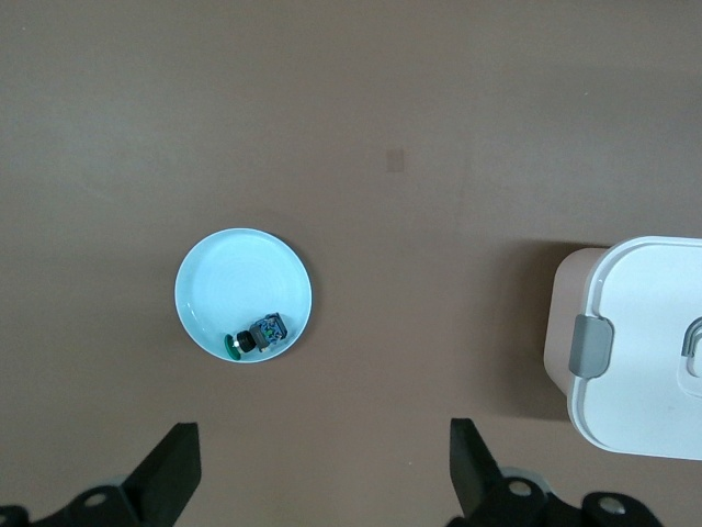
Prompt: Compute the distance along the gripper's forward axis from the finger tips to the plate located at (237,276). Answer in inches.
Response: Something like 16.6 in.

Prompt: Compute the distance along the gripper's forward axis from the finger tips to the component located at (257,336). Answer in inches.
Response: Something like 15.6 in.

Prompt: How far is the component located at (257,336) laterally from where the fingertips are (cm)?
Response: 12.0 cm to the left, roughly.

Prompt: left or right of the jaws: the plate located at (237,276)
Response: Pretty sure it's left.

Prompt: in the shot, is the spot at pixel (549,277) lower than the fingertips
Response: No.

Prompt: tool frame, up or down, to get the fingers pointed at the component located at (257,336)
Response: Move the gripper down.

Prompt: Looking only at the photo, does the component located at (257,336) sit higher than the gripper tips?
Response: Yes.

